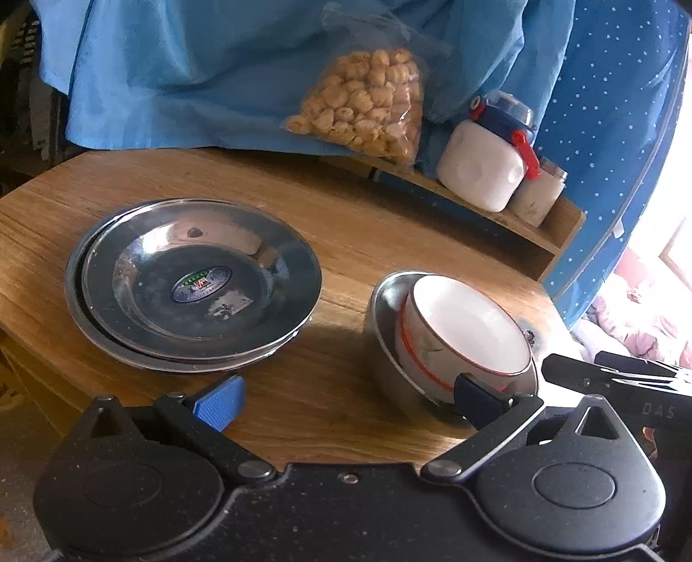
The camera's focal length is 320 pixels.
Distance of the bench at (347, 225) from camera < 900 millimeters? Yes
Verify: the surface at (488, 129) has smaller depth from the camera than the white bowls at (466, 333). No
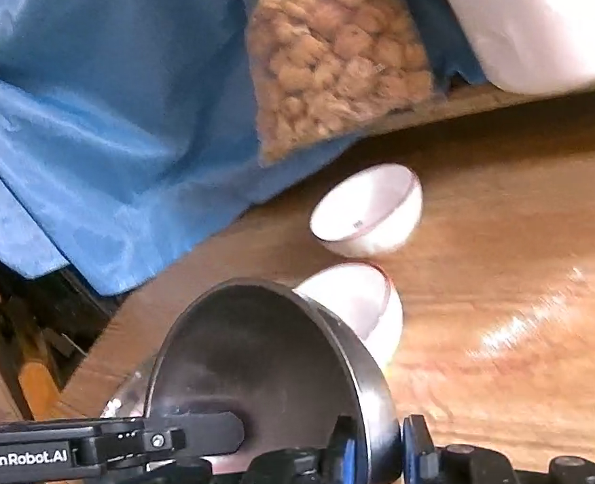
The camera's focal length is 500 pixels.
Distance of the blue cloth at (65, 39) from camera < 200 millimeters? No
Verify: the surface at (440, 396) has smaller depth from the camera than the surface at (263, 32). Yes
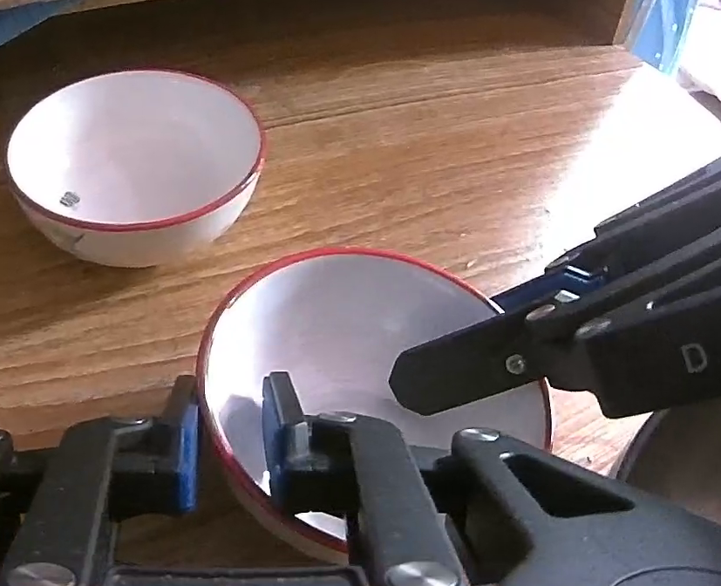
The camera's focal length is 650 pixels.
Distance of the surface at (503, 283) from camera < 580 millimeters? Yes
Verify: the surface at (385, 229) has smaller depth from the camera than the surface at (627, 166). Yes
